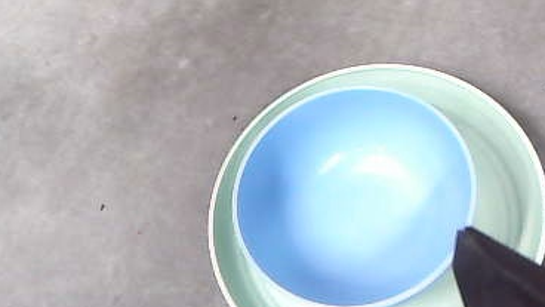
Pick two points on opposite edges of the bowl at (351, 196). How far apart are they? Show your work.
Physical size ≈ 13.3 cm
Edges: (303, 298), (405, 93)
Apparent size = √((405 − 303)² + (298 − 93)²) = 229 px
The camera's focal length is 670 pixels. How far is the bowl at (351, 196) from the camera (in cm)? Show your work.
Depth = focal length × physical size / apparent size = 670 × 13.3 / 229 = 38.9 cm
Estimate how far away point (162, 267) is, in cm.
45.6
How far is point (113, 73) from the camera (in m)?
0.580
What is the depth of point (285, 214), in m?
0.429
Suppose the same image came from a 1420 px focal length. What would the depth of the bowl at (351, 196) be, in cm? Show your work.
Depth = focal length × physical size / apparent size = 1420 × 13.3 / 229 = 82.5 cm
